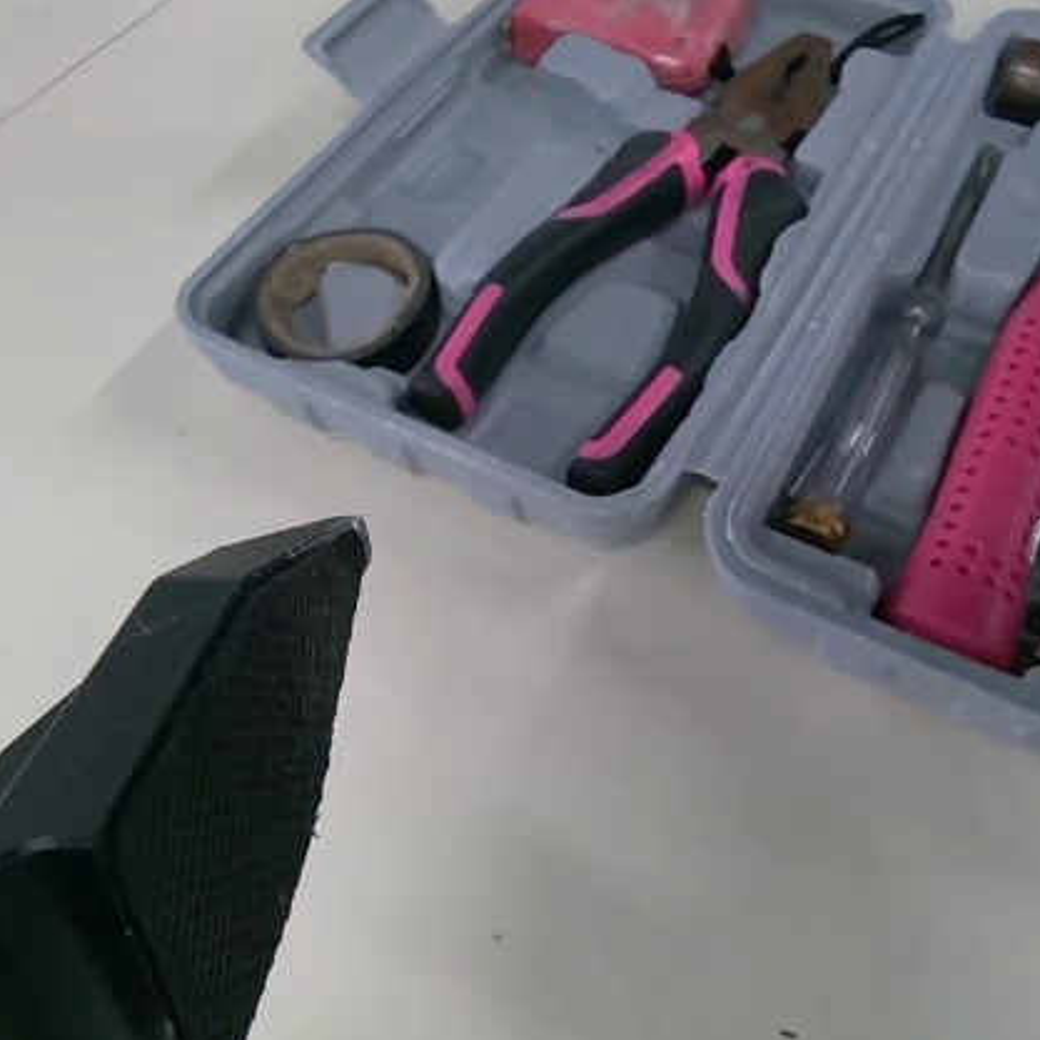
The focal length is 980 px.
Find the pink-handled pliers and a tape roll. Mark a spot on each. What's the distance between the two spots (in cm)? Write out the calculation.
Pink-handled pliers: at (729, 153), depth ≈ 24.9 cm
Tape roll: at (293, 278), depth ≈ 23.1 cm
Difference across the image ≈ 11.1 cm
Depth difference = 24.9 − 23.1 = 1.8 cm
Distance = √(difference across the image² + depth difference²) = √(11.1² + 1.8²) = 11.2 cm
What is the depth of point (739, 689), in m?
0.184
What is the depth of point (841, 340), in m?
0.210
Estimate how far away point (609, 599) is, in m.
0.195
